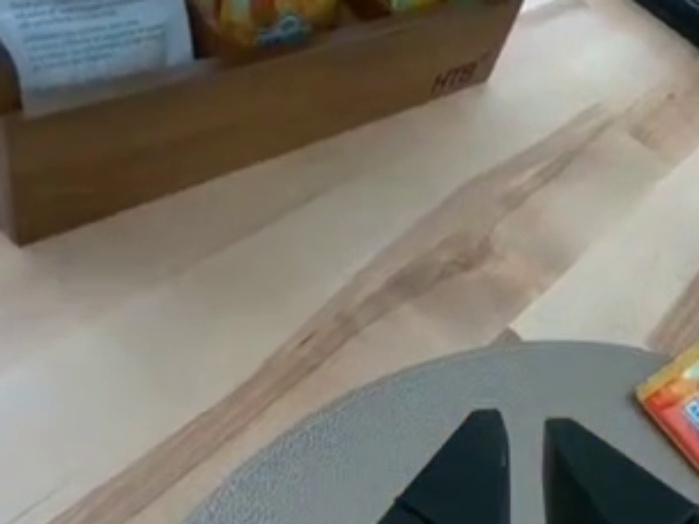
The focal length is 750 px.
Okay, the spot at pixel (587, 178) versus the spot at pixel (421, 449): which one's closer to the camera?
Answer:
The spot at pixel (421, 449)
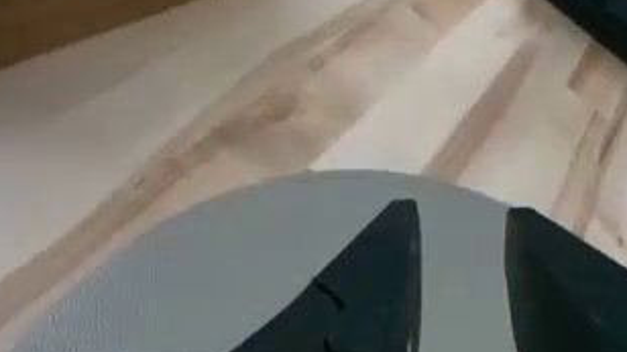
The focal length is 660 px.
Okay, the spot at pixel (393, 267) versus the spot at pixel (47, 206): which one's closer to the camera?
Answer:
The spot at pixel (393, 267)
